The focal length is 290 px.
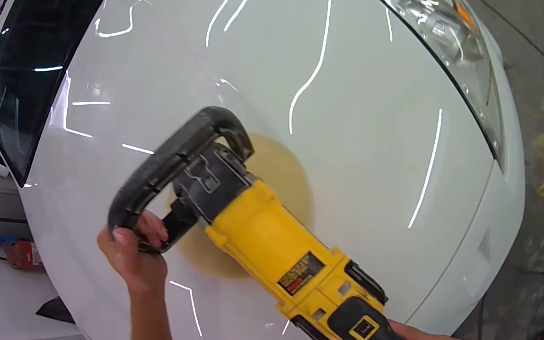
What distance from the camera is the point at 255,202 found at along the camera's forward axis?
28.9 centimetres

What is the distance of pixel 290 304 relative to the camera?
0.867 ft

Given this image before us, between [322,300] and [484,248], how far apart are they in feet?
1.478

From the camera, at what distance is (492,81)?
0.459 metres

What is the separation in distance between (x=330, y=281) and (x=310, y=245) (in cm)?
4.2

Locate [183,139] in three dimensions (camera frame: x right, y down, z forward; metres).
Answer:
(-0.076, -0.025, 0.240)

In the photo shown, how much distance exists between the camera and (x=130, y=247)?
23.9 cm

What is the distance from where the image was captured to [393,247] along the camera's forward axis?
0.947m

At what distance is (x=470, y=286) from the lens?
494mm

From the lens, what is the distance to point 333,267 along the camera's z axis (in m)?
0.268

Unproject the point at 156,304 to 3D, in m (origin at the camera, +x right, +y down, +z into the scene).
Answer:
(-0.140, 0.167, 0.306)

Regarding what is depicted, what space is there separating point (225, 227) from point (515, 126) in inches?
24.81

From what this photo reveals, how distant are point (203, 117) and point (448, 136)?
77.2cm

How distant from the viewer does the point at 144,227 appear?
29.2 centimetres

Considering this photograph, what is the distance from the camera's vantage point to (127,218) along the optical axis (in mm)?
241

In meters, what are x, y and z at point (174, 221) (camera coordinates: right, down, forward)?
(-0.126, 0.069, 0.360)

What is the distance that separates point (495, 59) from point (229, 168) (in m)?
0.600

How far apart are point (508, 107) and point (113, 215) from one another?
0.717 meters
